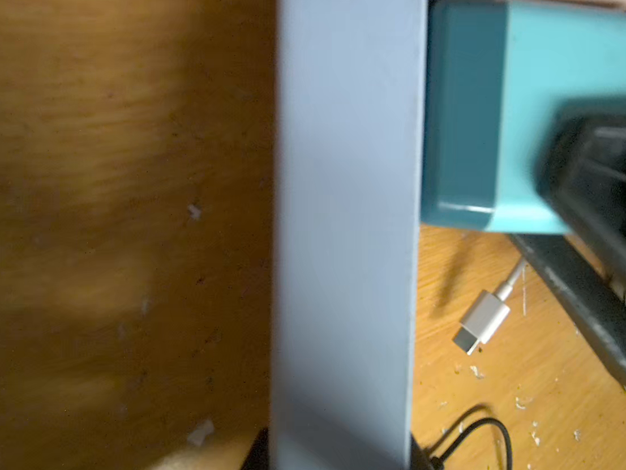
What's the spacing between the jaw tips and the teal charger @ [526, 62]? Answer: It measures 3.5 inches.
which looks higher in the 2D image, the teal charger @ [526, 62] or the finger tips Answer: In the 2D image, the teal charger @ [526, 62] appears higher than the finger tips.
